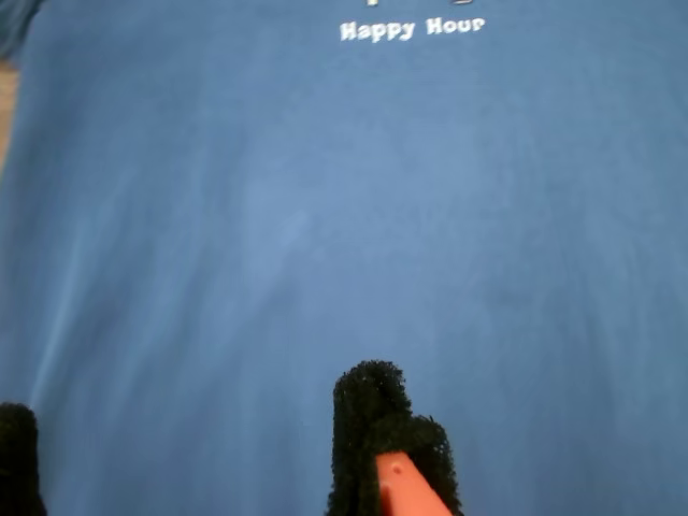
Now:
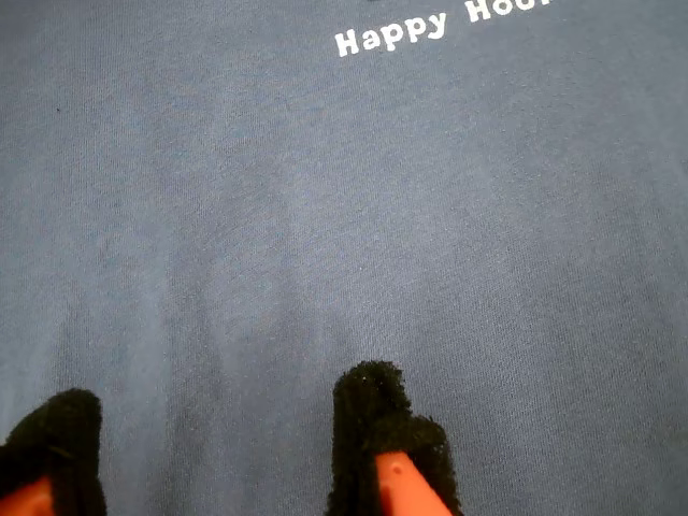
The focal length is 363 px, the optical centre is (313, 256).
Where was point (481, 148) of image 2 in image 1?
[420, 113]
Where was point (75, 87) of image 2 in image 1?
[153, 23]
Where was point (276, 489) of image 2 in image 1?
[260, 298]
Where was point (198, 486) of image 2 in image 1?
[209, 291]
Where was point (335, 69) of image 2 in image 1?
[338, 46]
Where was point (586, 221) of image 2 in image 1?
[473, 166]
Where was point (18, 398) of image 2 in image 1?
[88, 224]
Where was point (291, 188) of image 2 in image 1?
[297, 118]
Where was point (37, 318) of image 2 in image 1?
[108, 175]
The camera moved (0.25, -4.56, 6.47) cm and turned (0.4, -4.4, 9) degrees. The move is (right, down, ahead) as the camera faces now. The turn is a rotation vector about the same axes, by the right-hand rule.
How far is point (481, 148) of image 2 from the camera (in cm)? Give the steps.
Match in image 1: (420, 113)
Lens distortion: small
With the camera's turn undone = (420, 113) rotated by (-0.4, 4.4, -9) degrees = (426, 95)
Disparity in x = 426 - 481 = -55 px
Pixels from centre = 426 - 313 = 113 px
Depth = (focal length * move right - pixels from centre * move ahead) / disparity = (363 * 0.25 - 113 * 6.47) / (-55) = (90.75 - 731.11) / (-55) = -640.36 / (-55) = 11.6 cm
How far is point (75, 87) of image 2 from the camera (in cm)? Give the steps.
Match in image 1: (153, 23)
Lens distortion: small
With the camera's turn undone = (153, 23) rotated by (-0.4, 4.4, -9) degrees = (153, 59)
Disparity in x = 153 - 75 = 78 px
Pixels from centre = 153 - 313 = -160 px
Depth = (focal length * move right - pixels from centre * move ahead) / disparity = (363 * 0.25 - (-160) * 6.47) / 78 = (90.75 - (-1035.2)) / 78 = 1125.95 / 78 = 14.4 cm
